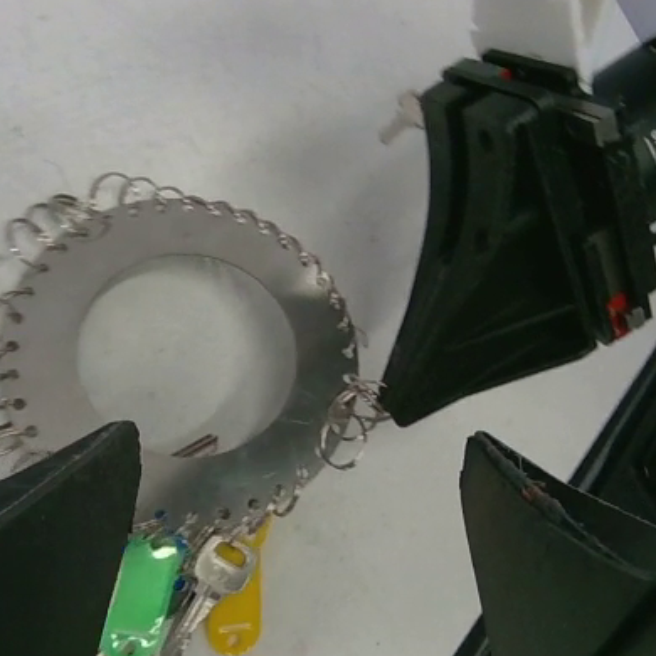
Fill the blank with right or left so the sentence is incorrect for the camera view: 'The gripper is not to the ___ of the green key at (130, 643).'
right
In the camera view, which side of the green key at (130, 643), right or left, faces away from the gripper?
left
